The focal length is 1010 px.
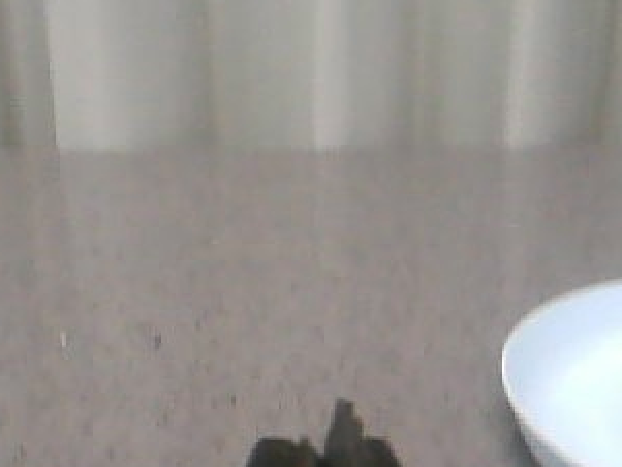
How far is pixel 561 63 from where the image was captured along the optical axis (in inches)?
27.31

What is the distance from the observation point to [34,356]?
0.393 m

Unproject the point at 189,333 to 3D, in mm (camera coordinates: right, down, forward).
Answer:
(-50, 41, 412)

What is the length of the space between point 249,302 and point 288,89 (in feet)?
0.971

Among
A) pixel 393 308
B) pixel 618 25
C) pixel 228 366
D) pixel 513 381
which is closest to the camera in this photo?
pixel 513 381

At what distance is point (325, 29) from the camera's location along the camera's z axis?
0.687 m

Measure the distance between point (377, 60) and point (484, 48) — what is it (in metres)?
0.074

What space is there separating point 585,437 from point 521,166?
1.169ft

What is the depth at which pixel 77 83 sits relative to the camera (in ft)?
2.309

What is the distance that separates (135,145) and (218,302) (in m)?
0.296

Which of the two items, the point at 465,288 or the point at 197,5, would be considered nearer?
the point at 465,288

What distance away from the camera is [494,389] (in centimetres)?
36.1

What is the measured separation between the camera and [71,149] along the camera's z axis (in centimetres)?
72.5

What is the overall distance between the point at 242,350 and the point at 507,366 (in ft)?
0.375

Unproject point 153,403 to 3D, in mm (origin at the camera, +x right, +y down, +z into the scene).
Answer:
(-55, 60, 354)

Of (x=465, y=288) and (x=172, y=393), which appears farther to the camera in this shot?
(x=465, y=288)

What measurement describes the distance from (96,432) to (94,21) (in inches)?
16.12

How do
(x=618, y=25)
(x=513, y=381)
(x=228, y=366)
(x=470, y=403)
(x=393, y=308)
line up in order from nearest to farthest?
1. (x=513, y=381)
2. (x=470, y=403)
3. (x=228, y=366)
4. (x=393, y=308)
5. (x=618, y=25)

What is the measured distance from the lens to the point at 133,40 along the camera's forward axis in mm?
693

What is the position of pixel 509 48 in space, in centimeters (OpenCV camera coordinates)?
(13.4, -12.5, 69.1)

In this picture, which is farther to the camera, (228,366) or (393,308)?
(393,308)

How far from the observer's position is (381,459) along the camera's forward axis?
0.367ft

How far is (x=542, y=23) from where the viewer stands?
2.227ft
